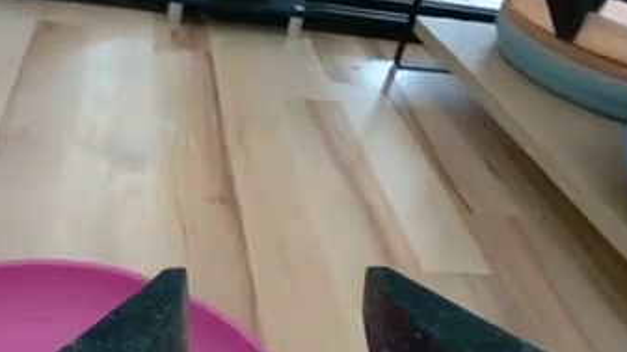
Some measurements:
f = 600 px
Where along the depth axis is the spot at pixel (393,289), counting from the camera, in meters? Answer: ~0.10m
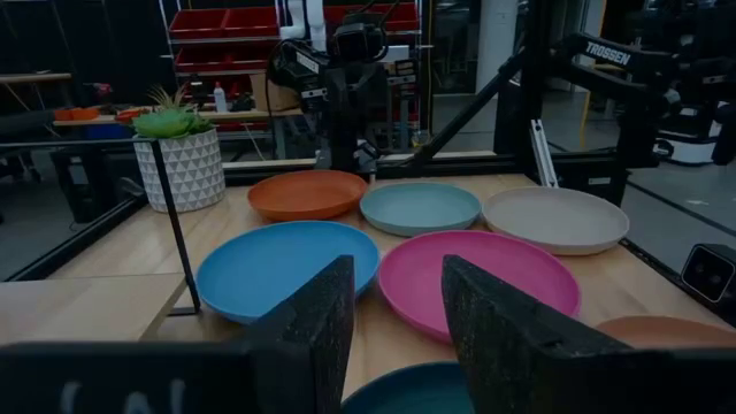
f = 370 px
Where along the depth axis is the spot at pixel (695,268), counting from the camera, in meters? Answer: ~0.38m
